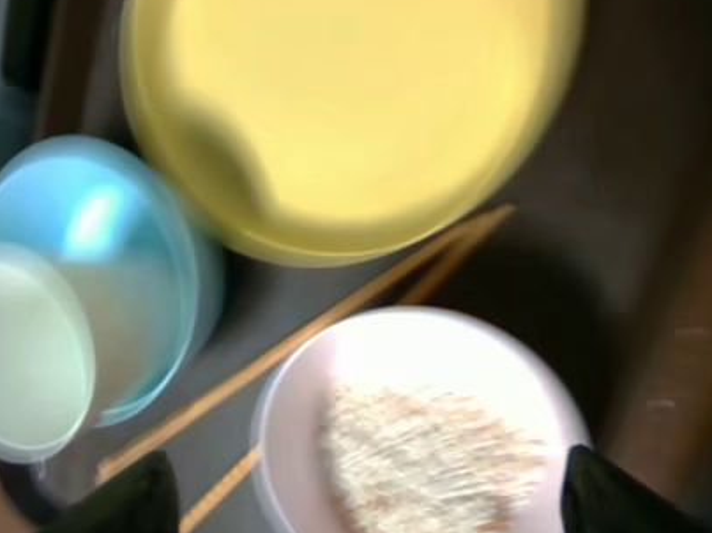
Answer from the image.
Which way along the image's horizontal axis does the wooden chopstick at pixel (483,221) need to go to meet the light blue bowl at pixel (78,203)? Choose left or right.
a. left b. right
a.
To reach the light blue bowl at pixel (78,203), does the yellow plate at pixel (341,96) need to go left or right, judging by the image?
a. right b. left
b.
To be placed on the wooden chopstick at pixel (483,221), does the yellow plate at pixel (341,96) have to go down or up in the frame?
a. down b. up
a.
